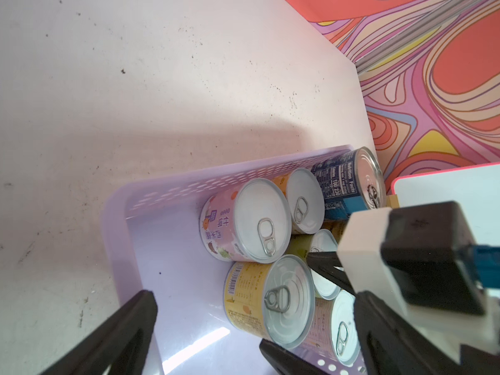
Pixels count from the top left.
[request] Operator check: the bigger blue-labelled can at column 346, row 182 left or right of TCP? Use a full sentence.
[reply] Relative to the gripper, the bigger blue-labelled can at column 346, row 182 is on the right.
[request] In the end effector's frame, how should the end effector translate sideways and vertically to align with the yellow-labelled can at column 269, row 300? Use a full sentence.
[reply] The in-plane displacement from the gripper axis to the yellow-labelled can at column 269, row 300 amounts to 1.4 cm right and 8.3 cm down.
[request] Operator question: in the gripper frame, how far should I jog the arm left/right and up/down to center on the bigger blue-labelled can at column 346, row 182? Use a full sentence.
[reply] To center the bigger blue-labelled can at column 346, row 182 on the tool axis, the gripper moves 11.0 cm right and 2.3 cm down.
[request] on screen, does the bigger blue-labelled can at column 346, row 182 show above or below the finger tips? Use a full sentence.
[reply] In the image, the bigger blue-labelled can at column 346, row 182 is above the finger tips.
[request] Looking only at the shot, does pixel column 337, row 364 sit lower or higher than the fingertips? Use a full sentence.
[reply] In the shot, pixel column 337, row 364 appears lower than the fingertips.
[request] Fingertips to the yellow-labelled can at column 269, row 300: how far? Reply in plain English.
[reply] Straight-line range from the fingertips to the yellow-labelled can at column 269, row 300: 10.4 cm.
